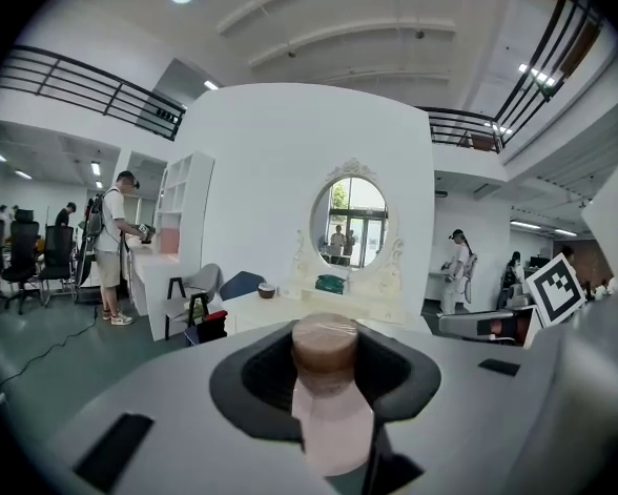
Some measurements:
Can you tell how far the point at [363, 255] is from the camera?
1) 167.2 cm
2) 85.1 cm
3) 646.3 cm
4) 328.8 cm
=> 2
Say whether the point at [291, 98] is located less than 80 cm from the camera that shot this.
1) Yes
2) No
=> 2
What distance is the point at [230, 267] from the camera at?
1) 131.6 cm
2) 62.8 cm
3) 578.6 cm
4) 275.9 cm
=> 1
